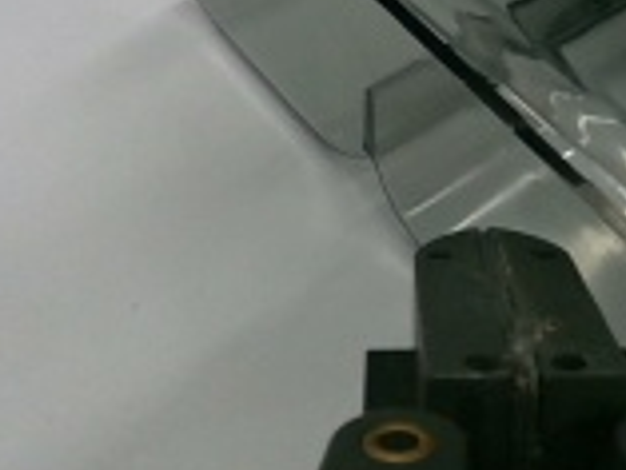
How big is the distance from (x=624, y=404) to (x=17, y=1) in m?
0.140

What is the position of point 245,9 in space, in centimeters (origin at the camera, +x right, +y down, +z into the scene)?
(-1.1, -3.9, 15.3)

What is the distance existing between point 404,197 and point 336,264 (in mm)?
15

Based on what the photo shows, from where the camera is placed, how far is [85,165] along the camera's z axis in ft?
0.488

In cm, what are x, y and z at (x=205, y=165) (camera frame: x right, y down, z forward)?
(-1.7, -1.2, 14.7)

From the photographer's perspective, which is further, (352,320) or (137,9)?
(137,9)

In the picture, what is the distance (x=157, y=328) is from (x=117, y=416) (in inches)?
0.55

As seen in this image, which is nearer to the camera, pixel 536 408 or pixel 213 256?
pixel 536 408

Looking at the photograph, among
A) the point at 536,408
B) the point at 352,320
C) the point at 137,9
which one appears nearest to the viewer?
the point at 536,408

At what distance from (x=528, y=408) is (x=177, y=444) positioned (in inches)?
2.56

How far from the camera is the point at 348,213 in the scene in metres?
0.136

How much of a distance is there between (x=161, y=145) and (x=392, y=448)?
95 millimetres

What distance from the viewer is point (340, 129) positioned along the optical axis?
144 millimetres

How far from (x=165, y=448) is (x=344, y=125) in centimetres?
5.8

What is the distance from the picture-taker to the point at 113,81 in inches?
6.22

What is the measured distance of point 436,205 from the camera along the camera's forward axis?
0.130m

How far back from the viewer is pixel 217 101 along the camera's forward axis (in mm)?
154

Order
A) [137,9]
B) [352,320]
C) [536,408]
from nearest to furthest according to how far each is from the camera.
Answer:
[536,408], [352,320], [137,9]

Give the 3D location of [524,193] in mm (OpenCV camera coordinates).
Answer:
(32, -6, 129)

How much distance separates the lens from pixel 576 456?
0.071 metres

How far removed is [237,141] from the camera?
0.491ft

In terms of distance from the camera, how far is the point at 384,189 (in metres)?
0.134
